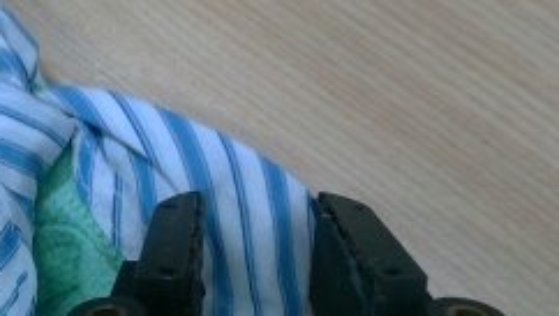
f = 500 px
The z-distance from the camera to the spot at (368,280) is seven centimetres.
Of the spot at (541,148) and the spot at (5,95), the camera is farther from the spot at (541,148).
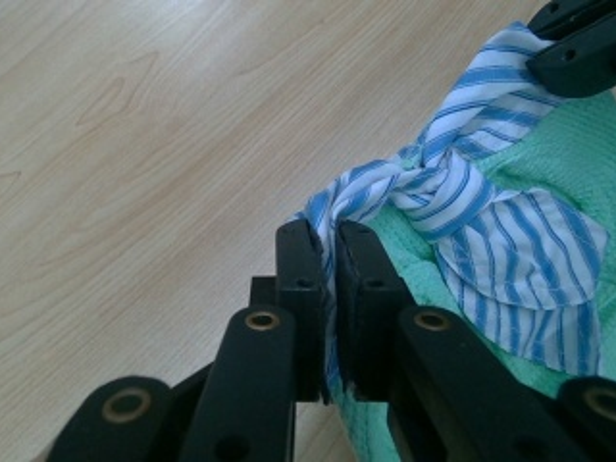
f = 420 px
The z-distance from the camera to the spot at (443,197) is eleven centimetres.
Of the spot at (555,102) and the spot at (249,147), the camera is farther from the spot at (249,147).
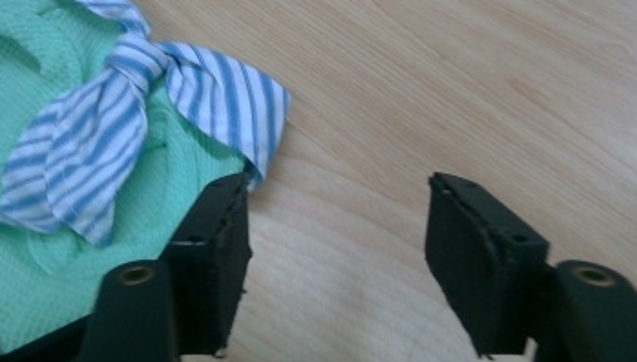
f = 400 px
The z-distance from the camera to the spot at (499,178) is eighteen centimetres.
Of the spot at (460,70) and the spot at (528,330), the camera is farther from the spot at (460,70).
